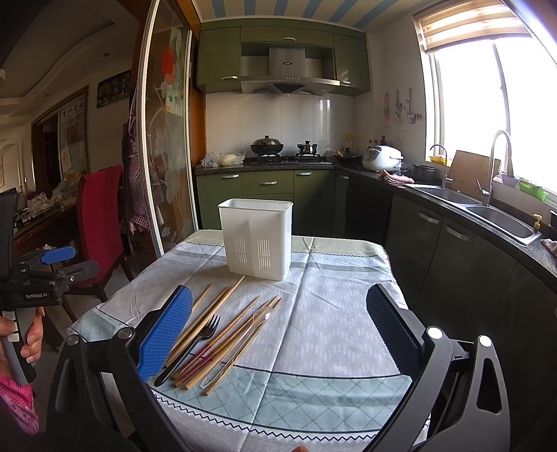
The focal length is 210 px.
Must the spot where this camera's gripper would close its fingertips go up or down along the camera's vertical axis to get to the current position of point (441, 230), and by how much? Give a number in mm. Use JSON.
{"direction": "up", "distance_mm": 33}

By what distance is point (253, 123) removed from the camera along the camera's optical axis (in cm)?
213.7

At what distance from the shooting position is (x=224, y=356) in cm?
26.9

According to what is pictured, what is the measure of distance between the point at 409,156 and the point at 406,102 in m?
0.513

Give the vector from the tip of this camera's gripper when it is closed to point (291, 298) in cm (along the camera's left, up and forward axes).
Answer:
(-2.8, -9.5, 26.5)

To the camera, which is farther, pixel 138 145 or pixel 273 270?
pixel 138 145

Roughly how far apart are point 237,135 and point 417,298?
2210 millimetres

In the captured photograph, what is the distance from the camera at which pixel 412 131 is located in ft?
4.650

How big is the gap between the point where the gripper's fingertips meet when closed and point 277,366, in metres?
0.198

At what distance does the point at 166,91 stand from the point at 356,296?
148.7 centimetres

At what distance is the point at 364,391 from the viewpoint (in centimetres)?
20.3

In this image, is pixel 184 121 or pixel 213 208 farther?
pixel 213 208

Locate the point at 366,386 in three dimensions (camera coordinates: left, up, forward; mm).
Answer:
(-118, -208, 210)

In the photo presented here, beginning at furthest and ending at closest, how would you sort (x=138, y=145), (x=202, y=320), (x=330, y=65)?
(x=330, y=65) > (x=138, y=145) > (x=202, y=320)

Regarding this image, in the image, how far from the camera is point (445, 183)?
104.9 centimetres

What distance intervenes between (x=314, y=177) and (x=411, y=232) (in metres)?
1.129

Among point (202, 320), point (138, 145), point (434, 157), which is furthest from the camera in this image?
point (434, 157)

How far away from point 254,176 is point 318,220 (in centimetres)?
74.5

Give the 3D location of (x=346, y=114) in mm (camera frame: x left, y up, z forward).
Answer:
(-837, 1376, 2201)

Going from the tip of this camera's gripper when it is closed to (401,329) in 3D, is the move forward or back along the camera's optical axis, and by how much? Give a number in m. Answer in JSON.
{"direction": "back", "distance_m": 0.058}

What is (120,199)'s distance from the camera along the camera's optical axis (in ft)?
4.064

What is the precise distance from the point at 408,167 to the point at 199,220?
1.862 meters

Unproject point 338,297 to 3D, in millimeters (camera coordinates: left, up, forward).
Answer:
(-119, -132, 389)

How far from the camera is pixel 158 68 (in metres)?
0.845

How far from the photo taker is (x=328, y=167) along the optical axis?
1864mm

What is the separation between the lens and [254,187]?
187.3 cm

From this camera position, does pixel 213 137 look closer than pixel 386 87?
No
